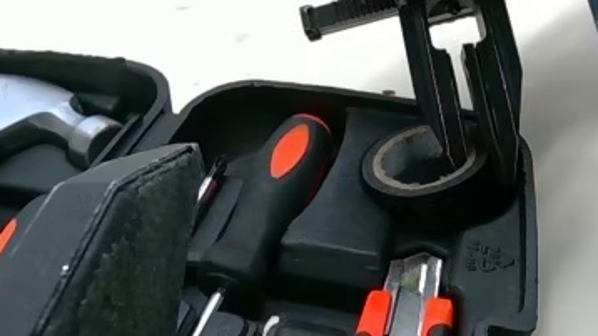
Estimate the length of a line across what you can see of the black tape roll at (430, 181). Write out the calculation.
Real size ≈ 3.9 cm
Edges: (386, 209), (481, 150)
Apparent size = sqrt((481 - 386)^2 + (209 - 150)^2) = 112 px
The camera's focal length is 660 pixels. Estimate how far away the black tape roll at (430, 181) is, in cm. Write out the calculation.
Distance from the camera = focal length * real size / apparent size = 660 * 3.9 / 112 = 23.0 cm
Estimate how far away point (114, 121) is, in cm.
25.5
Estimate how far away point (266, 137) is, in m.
0.274
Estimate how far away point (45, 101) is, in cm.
26.6
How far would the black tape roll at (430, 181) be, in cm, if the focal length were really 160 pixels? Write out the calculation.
Distance from the camera = focal length * real size / apparent size = 160 * 3.9 / 112 = 5.6 cm
